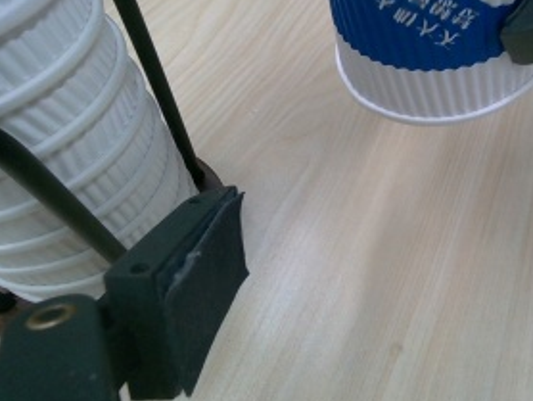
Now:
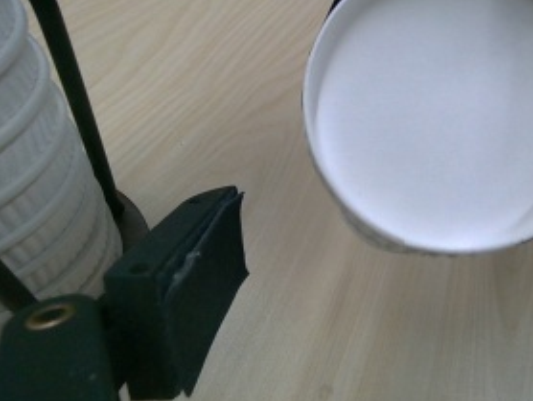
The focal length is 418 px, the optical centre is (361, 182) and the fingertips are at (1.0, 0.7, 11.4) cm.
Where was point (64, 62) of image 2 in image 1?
[141, 43]
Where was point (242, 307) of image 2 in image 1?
[315, 267]
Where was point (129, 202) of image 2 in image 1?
[208, 169]
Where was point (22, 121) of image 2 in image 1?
[106, 99]
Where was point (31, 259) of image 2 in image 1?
[127, 223]
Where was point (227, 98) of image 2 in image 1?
[294, 64]
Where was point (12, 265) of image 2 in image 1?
[111, 228]
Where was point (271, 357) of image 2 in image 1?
[343, 315]
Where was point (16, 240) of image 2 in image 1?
[113, 206]
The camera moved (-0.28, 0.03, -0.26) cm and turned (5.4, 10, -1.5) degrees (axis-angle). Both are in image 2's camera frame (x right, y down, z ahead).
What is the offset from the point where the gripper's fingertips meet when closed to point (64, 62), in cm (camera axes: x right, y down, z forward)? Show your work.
Same point in image 1: (141, 43)
Lens distortion: small, but the point shifts too little to triangulate reliably
Estimated depth ≈ 13.4 cm
Right of the camera = (x − centre x) × depth ÷ focal length = (64 − 361) × 13.4 ÷ 418 = -9.5 cm
Down from the camera = (y − centre y) × depth ÷ focal length = (62 − 182) × 13.4 ÷ 418 = -3.8 cm
Offset = (right, down, depth) − fingertips = (-9.5, -3.8, 13.4) − (1.0, 0.7, 11.4) = (-10.5, -4.5, 2.0) cm
Would the fingertips close on that exact spot? no
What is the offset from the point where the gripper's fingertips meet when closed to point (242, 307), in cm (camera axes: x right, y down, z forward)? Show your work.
Same point in image 1: (315, 267)
Lens distortion: small
With the camera's turn undone = (315, 267) rotated by (-5.4, -10, 1.5) degrees = (234, 311)
Parallax in x = 234 − 242 = -8 px, too small to triangulate
Estimated depth ≈ 19.1 cm
Right of the camera = (x − centre x) × depth ÷ focal length = (242 − 361) × 19.1 ÷ 418 = -5.4 cm
Down from the camera = (y − centre y) × depth ÷ focal length = (307 − 182) × 19.1 ÷ 418 = 5.7 cm
Offset = (right, down, depth) − fingertips = (-5.4, 5.7, 19.1) − (1.0, 0.7, 11.4) = (-6.4, 5.0, 7.7) cm
Would the fingertips close on that exact spot? no
